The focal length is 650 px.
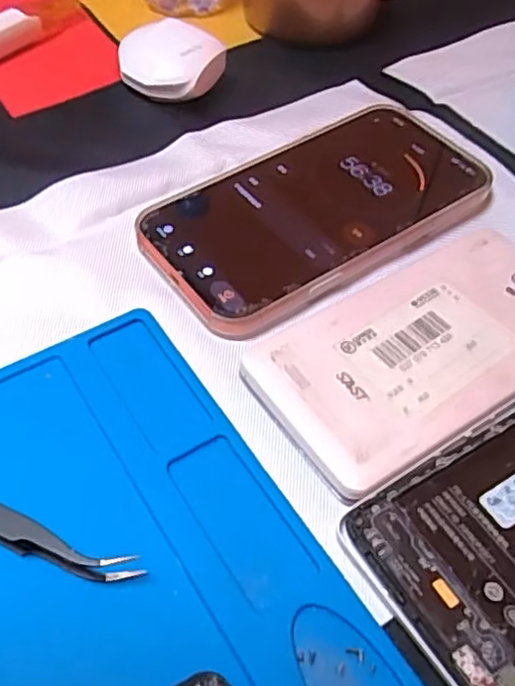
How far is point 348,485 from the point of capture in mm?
226

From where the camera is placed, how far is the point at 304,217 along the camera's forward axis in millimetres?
304

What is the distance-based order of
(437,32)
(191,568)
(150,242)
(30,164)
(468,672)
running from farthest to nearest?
(437,32) → (30,164) → (150,242) → (191,568) → (468,672)

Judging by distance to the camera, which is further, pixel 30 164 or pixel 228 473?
pixel 30 164

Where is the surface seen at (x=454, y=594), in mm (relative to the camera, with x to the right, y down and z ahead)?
(60, 77, 206)

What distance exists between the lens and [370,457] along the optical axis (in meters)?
0.230

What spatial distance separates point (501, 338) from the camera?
26.9 centimetres

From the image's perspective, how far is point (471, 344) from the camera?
266mm

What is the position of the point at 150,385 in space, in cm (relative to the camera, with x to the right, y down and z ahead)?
(-4.2, 1.6, 25.3)

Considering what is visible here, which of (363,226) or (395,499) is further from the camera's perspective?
(363,226)

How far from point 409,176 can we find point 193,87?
0.127 metres

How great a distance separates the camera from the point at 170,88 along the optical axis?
355 mm

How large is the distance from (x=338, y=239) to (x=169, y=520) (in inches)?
5.80

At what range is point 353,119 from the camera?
0.353m

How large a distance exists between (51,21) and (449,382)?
1.109ft

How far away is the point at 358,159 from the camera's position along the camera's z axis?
1.080 feet

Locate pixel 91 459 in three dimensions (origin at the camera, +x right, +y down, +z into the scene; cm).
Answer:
(-6.1, 4.2, 23.4)

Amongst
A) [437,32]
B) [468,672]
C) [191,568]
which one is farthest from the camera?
[437,32]

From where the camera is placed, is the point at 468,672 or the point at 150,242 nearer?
the point at 468,672

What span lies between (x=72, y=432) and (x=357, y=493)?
4.15 inches

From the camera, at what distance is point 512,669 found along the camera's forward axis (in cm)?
19.4

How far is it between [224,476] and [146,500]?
0.095ft

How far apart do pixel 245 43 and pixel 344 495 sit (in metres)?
0.319
